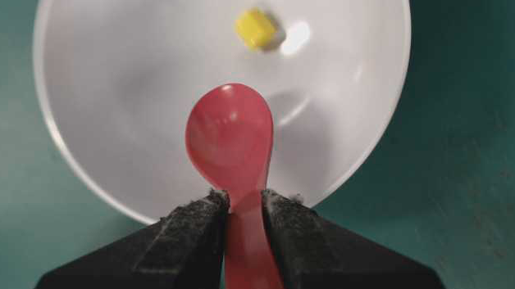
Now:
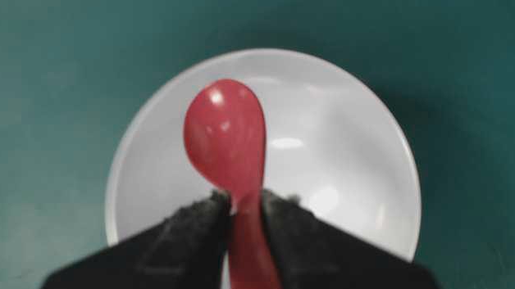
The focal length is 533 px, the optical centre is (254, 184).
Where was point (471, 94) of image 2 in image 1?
out of view
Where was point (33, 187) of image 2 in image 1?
out of view
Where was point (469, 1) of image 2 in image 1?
out of view
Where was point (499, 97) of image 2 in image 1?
out of view
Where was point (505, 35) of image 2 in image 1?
out of view
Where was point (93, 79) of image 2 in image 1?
out of view
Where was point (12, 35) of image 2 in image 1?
out of view
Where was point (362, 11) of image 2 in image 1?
out of view
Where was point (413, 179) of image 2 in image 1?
[402, 4]
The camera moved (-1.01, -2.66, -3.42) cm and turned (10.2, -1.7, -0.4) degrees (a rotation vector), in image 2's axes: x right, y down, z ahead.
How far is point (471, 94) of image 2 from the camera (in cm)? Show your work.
Match in image 1: out of view, so can't triangulate
Estimated depth ~ 29.3 cm
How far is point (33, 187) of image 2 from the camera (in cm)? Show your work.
Match in image 1: out of view, so can't triangulate
Estimated depth ~ 35.3 cm
